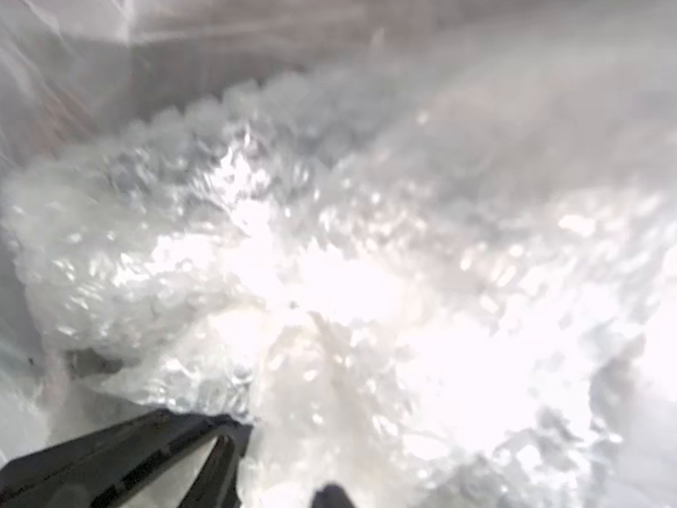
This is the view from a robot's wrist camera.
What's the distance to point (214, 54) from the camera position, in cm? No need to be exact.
14 cm

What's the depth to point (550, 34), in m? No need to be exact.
0.13 m

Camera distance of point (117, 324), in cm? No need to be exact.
17 cm

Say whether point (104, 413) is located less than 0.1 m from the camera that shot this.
No

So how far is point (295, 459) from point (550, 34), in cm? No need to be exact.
11 cm

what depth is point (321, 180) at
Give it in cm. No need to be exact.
14 cm

